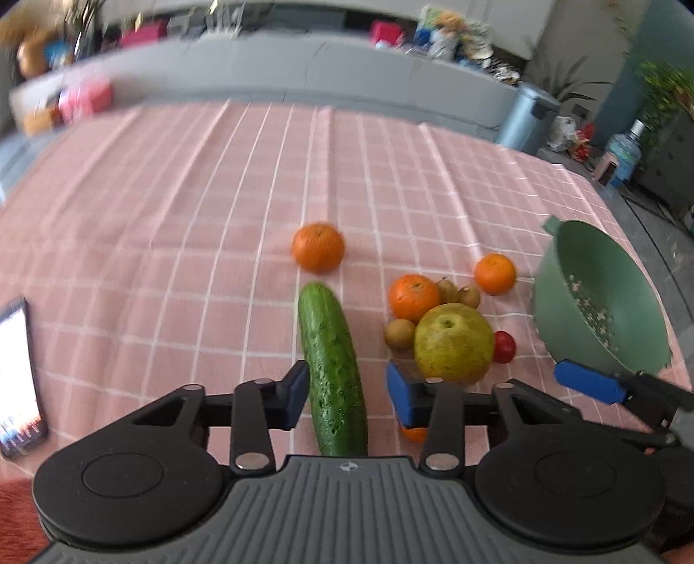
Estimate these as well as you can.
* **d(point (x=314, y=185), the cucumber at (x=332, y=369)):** 0.233 m
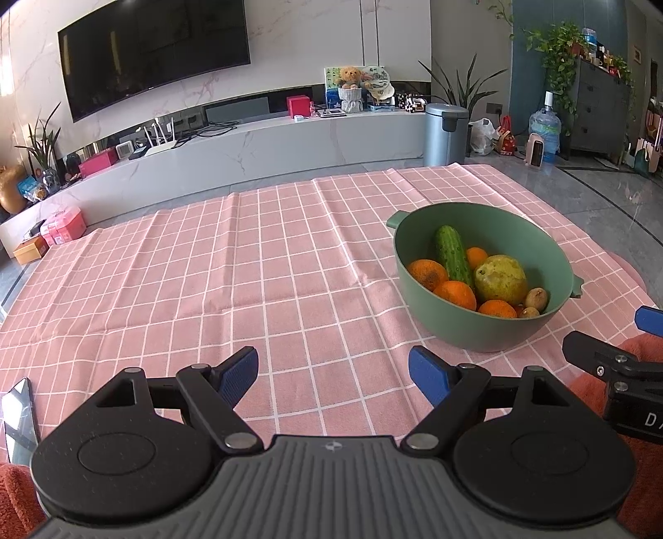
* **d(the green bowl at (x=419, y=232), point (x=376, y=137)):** 1.544 m
